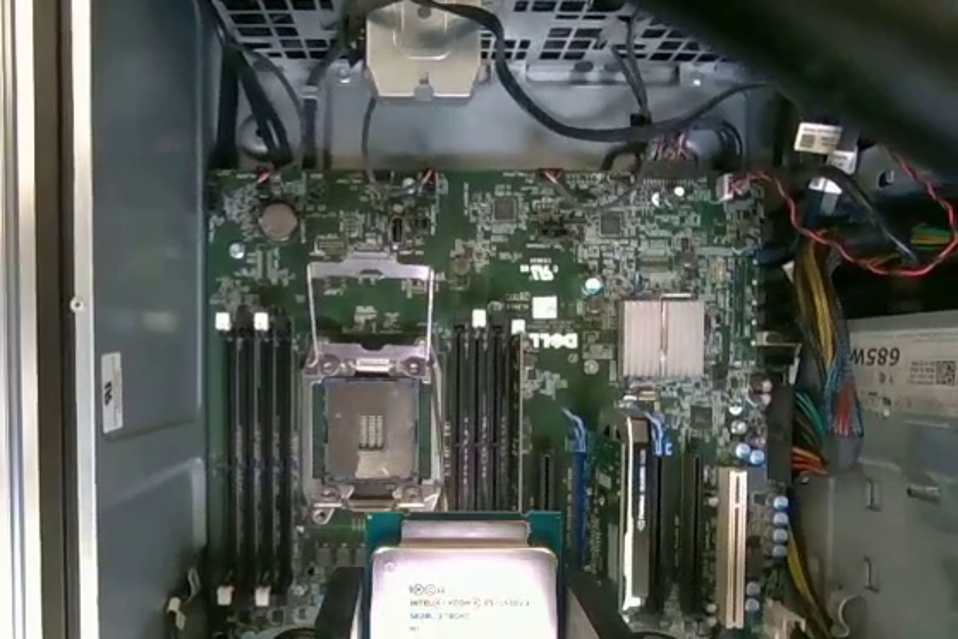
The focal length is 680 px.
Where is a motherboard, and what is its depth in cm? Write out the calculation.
Pixel: (438, 340)
Edge pixels: (208, 413), (764, 420)
Size in pixels = sqrt((764 - 208)**2 + (420 - 413)**2) = 556 px
Physical size ~ 30.7 cm
Depth = focal length * physical size / size in pixels = 680 * 30.7 / 556 = 37.5 cm
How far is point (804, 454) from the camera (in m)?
0.34
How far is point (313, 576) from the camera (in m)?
0.38
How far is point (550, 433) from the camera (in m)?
0.37
